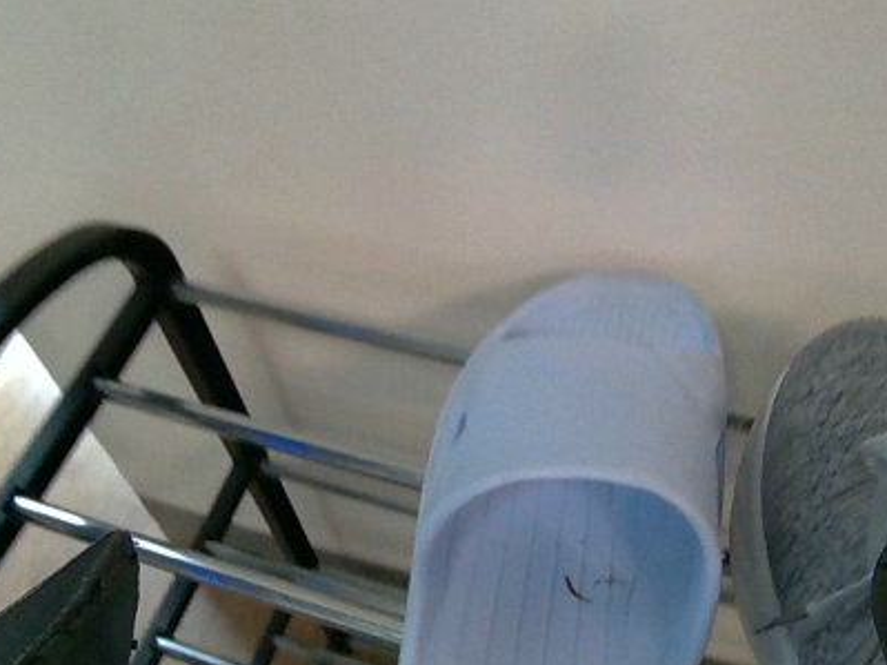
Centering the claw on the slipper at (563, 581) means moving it 3.4cm right and 13.8cm down.
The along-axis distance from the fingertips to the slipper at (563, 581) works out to 14.1cm.
